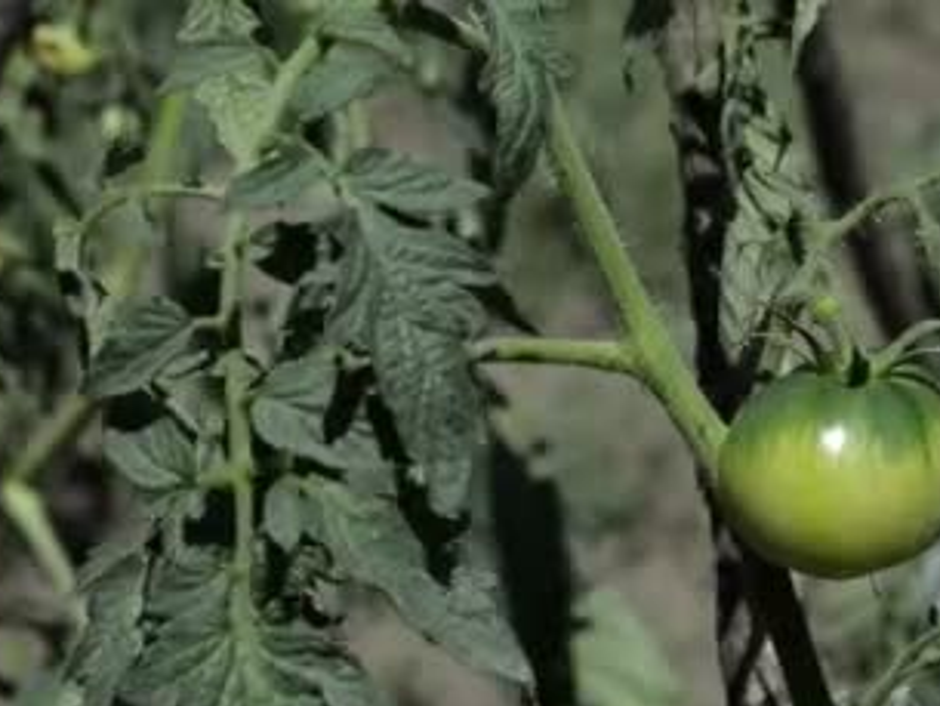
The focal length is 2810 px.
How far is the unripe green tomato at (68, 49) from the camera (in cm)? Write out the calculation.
Endpoints: (29, 51), (97, 51)
True size ≈ 5.7 cm
Apparent size = 97 − 29 = 68 px
Depth = focal length × true size ÷ apparent size = 2810 × 5.7 ÷ 68 = 235.5 cm
